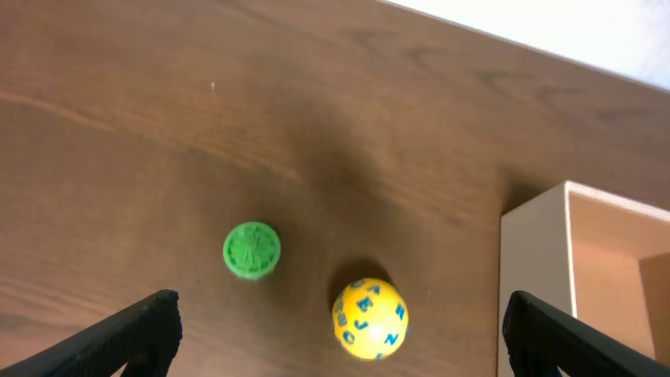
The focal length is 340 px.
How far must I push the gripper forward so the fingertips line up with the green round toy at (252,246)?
Approx. 18.8cm.
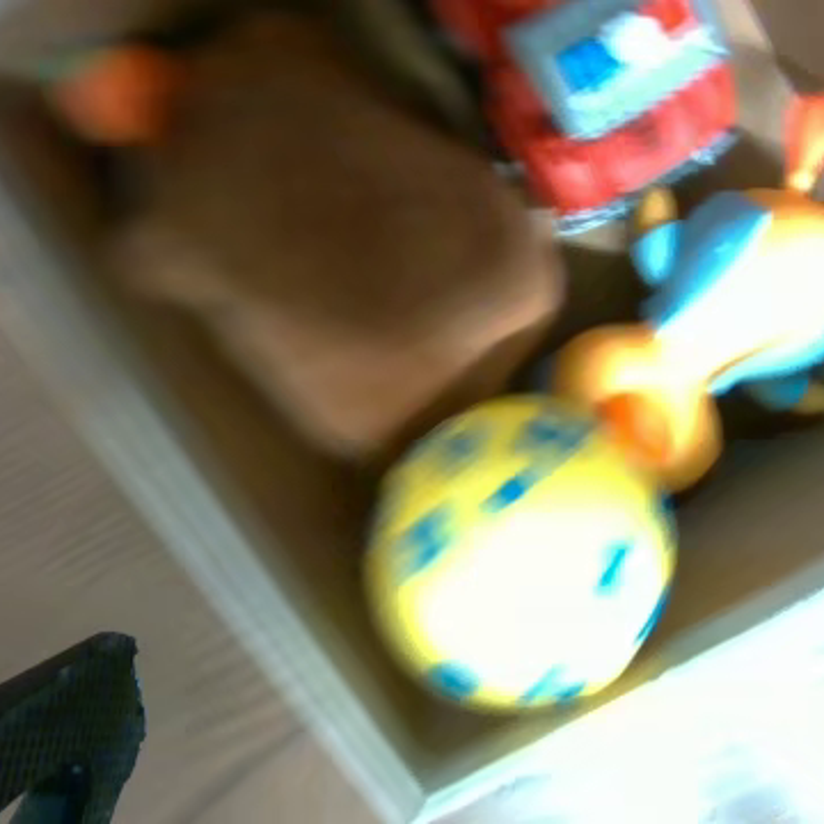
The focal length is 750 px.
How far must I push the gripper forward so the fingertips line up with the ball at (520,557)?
Approx. 5.1cm.
